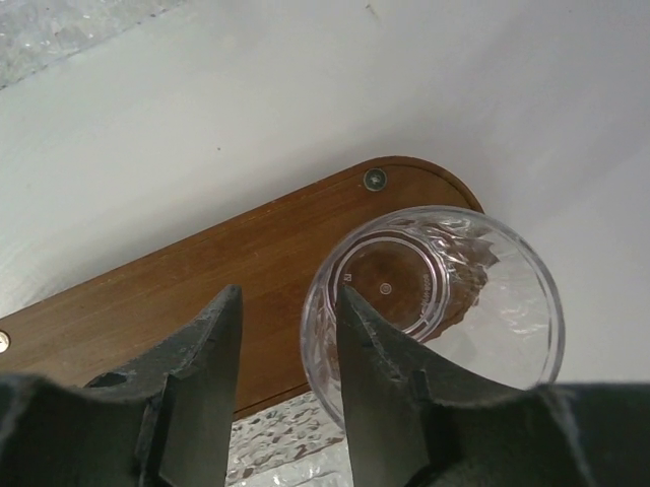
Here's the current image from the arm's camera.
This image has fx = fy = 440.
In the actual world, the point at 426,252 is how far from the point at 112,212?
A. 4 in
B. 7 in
B.
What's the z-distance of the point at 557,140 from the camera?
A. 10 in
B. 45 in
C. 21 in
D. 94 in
A.
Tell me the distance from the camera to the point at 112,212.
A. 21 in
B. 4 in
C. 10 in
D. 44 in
C.
